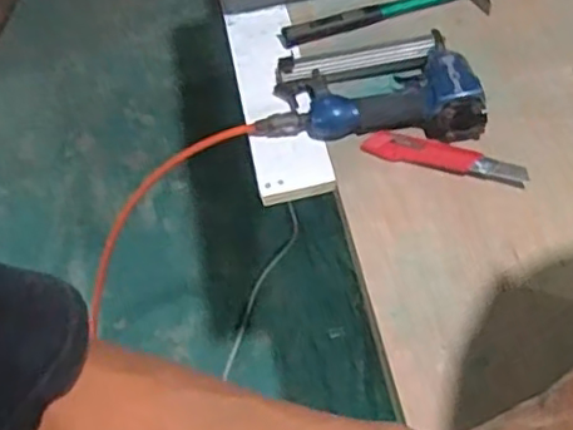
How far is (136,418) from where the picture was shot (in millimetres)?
377

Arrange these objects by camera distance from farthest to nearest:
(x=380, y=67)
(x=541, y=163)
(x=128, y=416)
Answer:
(x=380, y=67) → (x=541, y=163) → (x=128, y=416)

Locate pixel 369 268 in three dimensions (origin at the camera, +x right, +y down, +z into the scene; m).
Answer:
(0.086, 0.055, 0.758)

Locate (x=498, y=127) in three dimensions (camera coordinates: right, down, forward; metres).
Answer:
(0.239, -0.099, 0.813)

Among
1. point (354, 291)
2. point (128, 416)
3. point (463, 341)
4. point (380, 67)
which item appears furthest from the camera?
point (354, 291)

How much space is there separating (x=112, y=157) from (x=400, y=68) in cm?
118.4

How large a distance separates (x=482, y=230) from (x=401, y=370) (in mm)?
171

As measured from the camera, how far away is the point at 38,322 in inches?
14.29

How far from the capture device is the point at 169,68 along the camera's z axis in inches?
85.68

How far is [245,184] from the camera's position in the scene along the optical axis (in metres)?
1.769

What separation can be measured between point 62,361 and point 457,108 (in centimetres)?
51.8

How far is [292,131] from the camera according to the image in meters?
0.848

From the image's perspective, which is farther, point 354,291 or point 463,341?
point 354,291

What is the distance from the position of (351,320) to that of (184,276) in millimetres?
451

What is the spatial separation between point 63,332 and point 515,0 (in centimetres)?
76.8

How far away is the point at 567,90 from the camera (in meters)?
0.830

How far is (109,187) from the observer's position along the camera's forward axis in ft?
6.026

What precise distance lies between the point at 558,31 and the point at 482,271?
0.359m

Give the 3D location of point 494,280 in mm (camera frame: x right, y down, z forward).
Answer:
(206, 65, 719)

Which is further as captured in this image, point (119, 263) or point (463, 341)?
point (119, 263)

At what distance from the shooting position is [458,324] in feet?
2.277

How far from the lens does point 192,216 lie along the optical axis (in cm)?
181.7

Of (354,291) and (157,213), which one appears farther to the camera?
(157,213)
